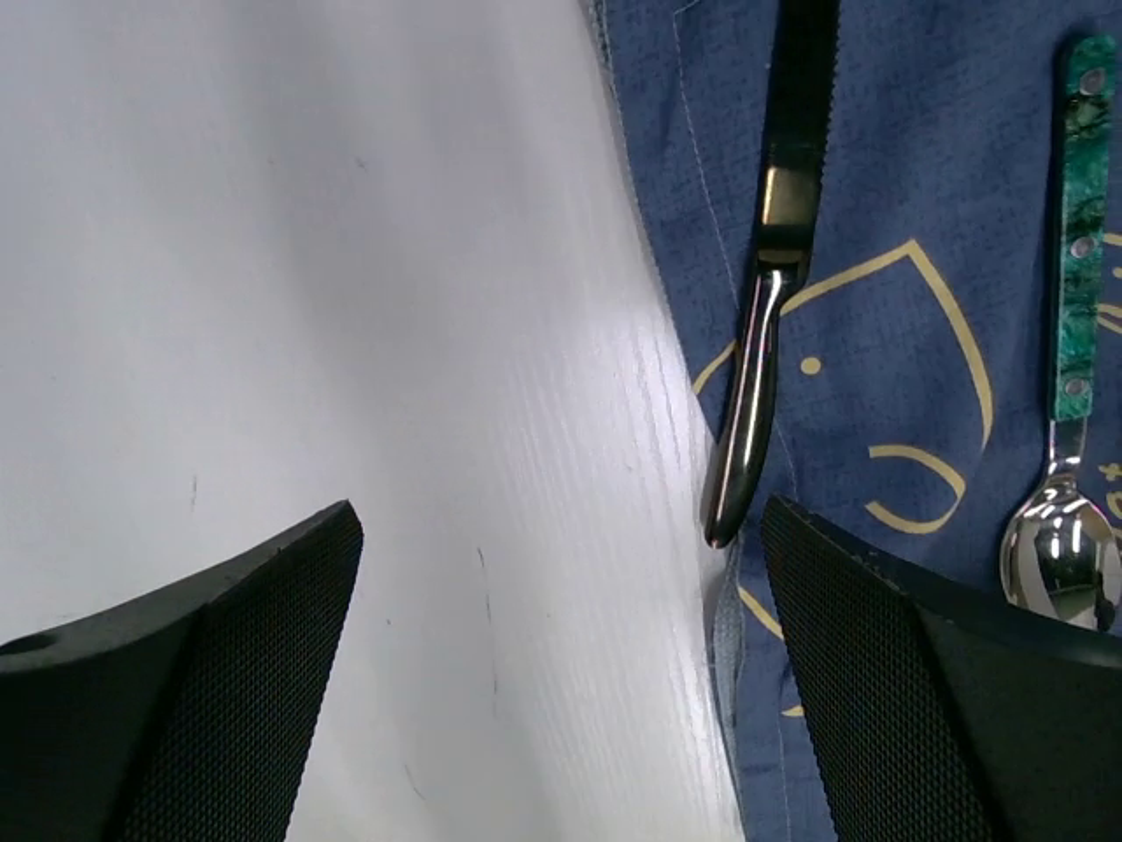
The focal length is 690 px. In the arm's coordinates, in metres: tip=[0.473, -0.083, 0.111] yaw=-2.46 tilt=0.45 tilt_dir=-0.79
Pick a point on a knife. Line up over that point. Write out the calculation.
Knife: pixel (800, 83)
Where the gripper would land: (574, 358)
Gap right in the picture: about 0.066 m
Gap up in the picture: about 0.086 m
Picture right, in the arm's axes = (cos(yaw), sin(yaw)) = (cos(-2.46), sin(-2.46)) = (-0.777, -0.630)
Picture up, in the arm's axes = (-sin(yaw), cos(yaw)) = (0.630, -0.777)
Move = gap right * picture right + gap up * picture up = 0.066 * (-0.777, -0.630) + 0.086 * (0.630, -0.777) = (0.003, -0.108) m
Target = tip + move = (0.473, -0.083) + (0.003, -0.108) = (0.476, -0.191) m
Distance to move = sqrt(0.003^2 + (-0.108)^2) = 0.108 m
Lined up already (within 0.02 m)? 0.108 >= 0.02, so no
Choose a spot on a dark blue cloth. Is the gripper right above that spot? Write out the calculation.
Dark blue cloth: pixel (908, 434)
Where the gripper would land: (574, 358)
Gap right in the picture: about 0.114 m
Gap up in the picture: about -0.021 m
Picture right, in the arm's axes = (cos(yaw), sin(yaw)) = (cos(-2.46), sin(-2.46)) = (-0.777, -0.630)
Picture up, in the arm's axes = (-sin(yaw), cos(yaw)) = (0.630, -0.777)
Move = gap right * picture right + gap up * picture up = 0.114 * (-0.777, -0.630) + (-0.021) * (0.630, -0.777) = (-0.102, -0.056) m
Target = tip + move = (0.473, -0.083) + (-0.102, -0.056) = (0.371, -0.139) m
Distance to move = sqrt((-0.102)^2 + (-0.056)^2) = 0.116 m
Lined up (within 0.02 m)? 0.116 >= 0.02, so no
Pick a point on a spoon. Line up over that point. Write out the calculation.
Spoon: pixel (1061, 569)
Where the gripper would land: (574, 358)
Gap right in the picture: about 0.181 m
Gap up in the picture: about -0.076 m
Picture right, in the arm's axes = (cos(yaw), sin(yaw)) = (cos(-2.46), sin(-2.46)) = (-0.777, -0.630)
Picture up, in the arm's axes = (-sin(yaw), cos(yaw)) = (0.630, -0.777)
Move = gap right * picture right + gap up * picture up = 0.181 * (-0.777, -0.630) + (-0.076) * (0.630, -0.777) = (-0.189, -0.055) m
Target = tip + move = (0.473, -0.083) + (-0.189, -0.055) = (0.284, -0.138) m
Distance to move = sqrt((-0.189)^2 + (-0.055)^2) = 0.197 m
Lined up already (within 0.02 m)? 0.197 >= 0.02, so no
